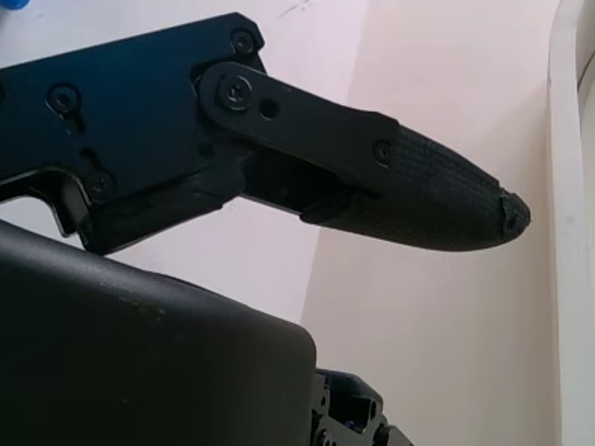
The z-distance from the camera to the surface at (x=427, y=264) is 59.8 cm.
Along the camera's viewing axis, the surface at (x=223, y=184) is 9.0 cm out.
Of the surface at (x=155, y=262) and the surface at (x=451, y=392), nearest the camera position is the surface at (x=155, y=262).
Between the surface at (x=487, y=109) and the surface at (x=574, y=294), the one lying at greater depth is the surface at (x=487, y=109).
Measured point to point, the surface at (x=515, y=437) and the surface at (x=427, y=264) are 17.1 cm apart.
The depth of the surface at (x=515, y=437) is 51.0 cm.
